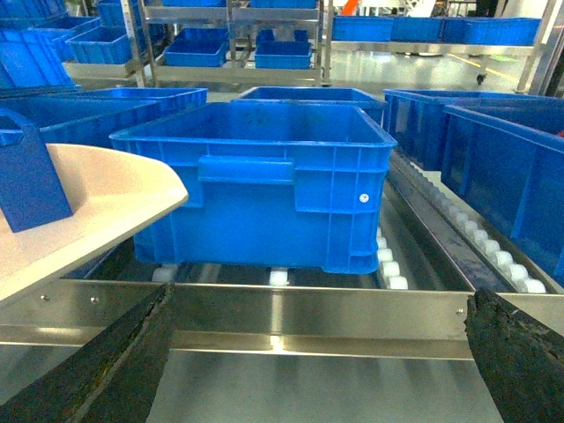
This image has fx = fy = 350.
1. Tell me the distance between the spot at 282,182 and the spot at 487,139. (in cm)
My estimate is 42.8 cm.
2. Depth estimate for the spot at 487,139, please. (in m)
Roughly 0.600 m from the viewpoint.
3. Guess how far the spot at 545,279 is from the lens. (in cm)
It's 47.0 cm away.
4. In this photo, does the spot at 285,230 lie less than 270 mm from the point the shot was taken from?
no
